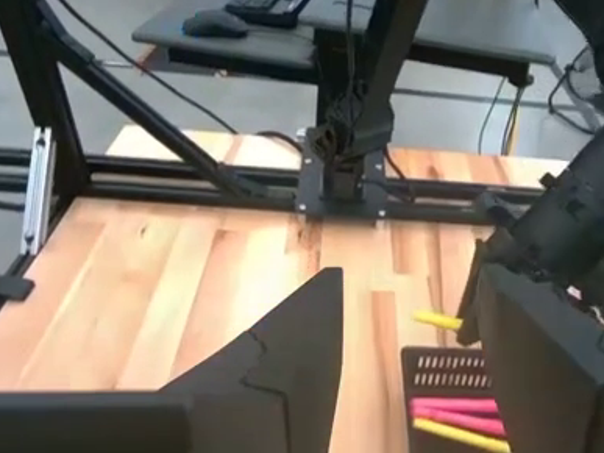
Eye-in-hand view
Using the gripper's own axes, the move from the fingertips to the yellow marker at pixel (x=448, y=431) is 6.4 centimeters to the right, 29.9 centimeters down and 25.5 centimeters forward.
